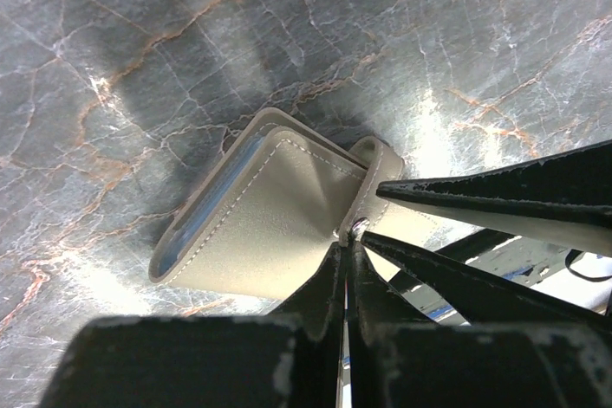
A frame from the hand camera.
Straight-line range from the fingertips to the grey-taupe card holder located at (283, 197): 4 cm.
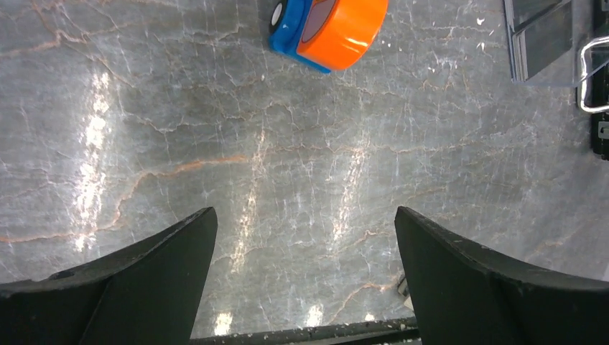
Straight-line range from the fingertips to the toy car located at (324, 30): 11 cm.
